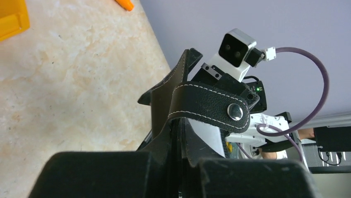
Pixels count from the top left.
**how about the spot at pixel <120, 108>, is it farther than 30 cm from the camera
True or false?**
True

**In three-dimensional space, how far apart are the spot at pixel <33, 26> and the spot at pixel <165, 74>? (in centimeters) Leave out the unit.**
42.1

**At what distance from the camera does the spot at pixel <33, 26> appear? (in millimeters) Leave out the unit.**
304

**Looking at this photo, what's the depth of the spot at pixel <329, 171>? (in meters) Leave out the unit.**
3.766

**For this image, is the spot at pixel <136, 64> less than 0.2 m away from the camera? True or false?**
False

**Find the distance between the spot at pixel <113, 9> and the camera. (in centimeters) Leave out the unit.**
49.8

